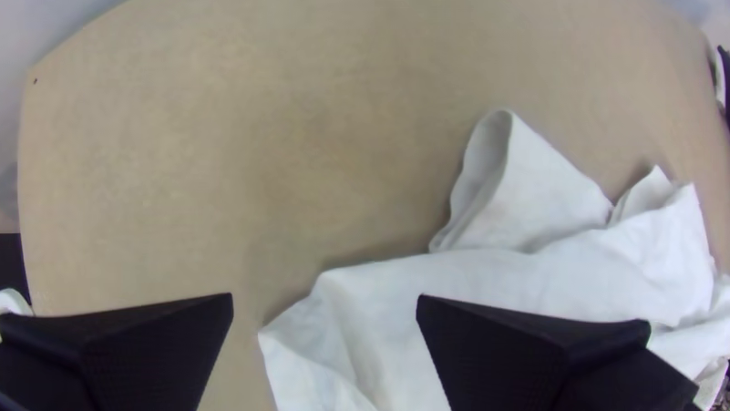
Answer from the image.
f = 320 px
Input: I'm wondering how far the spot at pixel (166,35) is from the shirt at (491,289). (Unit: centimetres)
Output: 27.8 centimetres
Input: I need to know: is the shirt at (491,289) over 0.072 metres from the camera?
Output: yes
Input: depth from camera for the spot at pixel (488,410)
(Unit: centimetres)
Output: 6.4 centimetres
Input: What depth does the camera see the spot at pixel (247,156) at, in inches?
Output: 6.8 inches
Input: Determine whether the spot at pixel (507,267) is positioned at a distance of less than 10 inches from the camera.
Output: yes
